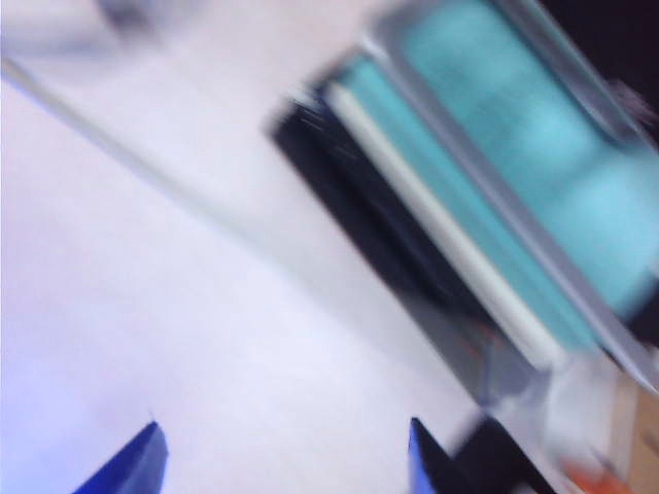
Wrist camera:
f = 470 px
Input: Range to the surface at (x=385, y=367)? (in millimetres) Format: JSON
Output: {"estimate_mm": 379}
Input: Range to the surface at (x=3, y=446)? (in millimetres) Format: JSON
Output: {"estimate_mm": 287}
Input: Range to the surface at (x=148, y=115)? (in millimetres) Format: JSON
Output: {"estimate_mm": 363}
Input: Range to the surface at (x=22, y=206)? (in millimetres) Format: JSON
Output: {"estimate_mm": 320}
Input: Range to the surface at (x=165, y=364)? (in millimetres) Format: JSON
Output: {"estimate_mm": 327}
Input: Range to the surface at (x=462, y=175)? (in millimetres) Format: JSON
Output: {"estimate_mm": 326}
